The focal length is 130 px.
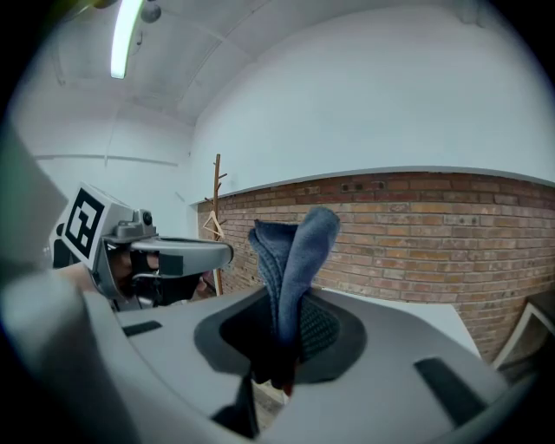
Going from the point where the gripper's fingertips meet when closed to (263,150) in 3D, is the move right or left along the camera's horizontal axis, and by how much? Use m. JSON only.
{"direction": "left", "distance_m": 0.129}

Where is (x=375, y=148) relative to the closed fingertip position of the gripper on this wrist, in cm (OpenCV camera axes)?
(43.2, -38.3, 36.5)

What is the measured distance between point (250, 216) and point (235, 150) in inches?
25.19

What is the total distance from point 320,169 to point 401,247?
1.937 feet

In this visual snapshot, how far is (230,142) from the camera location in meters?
1.158

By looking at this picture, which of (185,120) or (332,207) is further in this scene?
(185,120)

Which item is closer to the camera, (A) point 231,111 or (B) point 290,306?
(B) point 290,306

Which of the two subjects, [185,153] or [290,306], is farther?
[185,153]

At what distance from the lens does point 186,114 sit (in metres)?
1.742

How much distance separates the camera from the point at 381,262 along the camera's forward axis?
59.3 centimetres

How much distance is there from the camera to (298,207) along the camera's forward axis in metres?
0.894

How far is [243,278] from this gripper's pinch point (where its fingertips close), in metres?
1.422

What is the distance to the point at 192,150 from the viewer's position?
6.401 ft

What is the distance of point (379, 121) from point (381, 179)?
28.9cm

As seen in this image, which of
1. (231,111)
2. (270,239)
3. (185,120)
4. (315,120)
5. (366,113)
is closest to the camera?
(270,239)

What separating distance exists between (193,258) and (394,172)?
2.769 feet

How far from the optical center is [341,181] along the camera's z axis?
713mm

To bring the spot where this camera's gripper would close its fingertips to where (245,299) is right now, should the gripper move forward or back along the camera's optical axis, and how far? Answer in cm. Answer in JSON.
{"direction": "back", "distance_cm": 3.1}

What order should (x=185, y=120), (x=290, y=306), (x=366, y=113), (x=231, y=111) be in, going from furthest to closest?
(x=185, y=120)
(x=231, y=111)
(x=366, y=113)
(x=290, y=306)

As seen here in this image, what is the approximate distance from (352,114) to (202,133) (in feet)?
7.261

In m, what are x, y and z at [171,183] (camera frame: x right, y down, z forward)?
(-1.935, -0.671, 1.843)

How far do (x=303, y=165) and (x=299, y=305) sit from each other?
729 millimetres

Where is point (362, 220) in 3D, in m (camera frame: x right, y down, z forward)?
(0.441, -0.005, 0.655)

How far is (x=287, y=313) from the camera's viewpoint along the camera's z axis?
0.267 feet

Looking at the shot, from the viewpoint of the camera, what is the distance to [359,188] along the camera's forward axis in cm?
65.4

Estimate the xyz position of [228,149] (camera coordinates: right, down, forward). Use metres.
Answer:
(-0.541, -0.732, 1.175)

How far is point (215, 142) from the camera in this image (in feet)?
4.493
